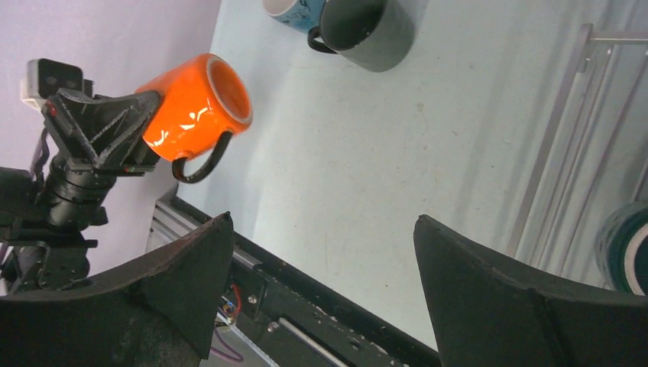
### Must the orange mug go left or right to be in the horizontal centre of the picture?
right

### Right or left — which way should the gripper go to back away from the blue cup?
right

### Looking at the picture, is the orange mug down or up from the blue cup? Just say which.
down

